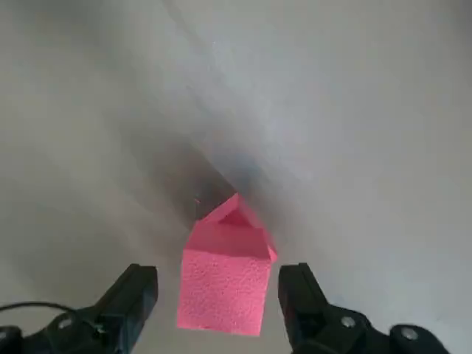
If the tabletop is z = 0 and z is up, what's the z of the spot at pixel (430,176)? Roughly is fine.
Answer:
0.00 m.
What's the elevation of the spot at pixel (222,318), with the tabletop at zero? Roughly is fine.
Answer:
0.12 m.
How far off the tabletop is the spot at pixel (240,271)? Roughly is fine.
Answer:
0.12 m.
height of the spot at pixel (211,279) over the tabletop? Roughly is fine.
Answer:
0.12 m.
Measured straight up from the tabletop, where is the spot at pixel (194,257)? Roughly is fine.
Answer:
0.12 m.
